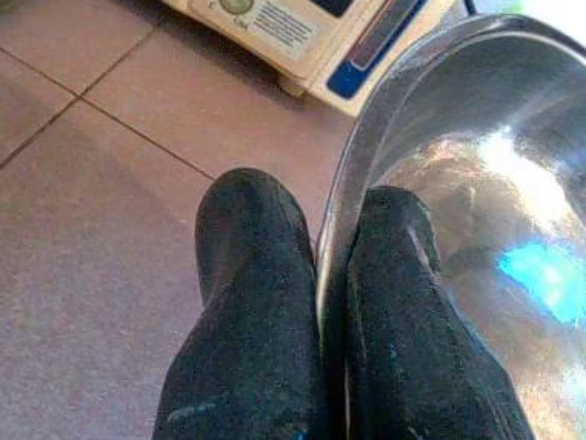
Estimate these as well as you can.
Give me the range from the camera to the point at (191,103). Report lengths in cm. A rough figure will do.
Maybe 31 cm.
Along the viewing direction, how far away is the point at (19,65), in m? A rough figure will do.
Somewhere near 0.25 m.
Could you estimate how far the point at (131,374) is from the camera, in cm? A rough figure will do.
The depth is 18 cm.
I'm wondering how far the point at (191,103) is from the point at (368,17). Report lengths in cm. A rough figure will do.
Estimated: 11 cm.
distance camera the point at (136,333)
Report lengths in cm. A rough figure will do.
Its depth is about 19 cm.
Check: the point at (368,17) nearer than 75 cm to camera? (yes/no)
yes
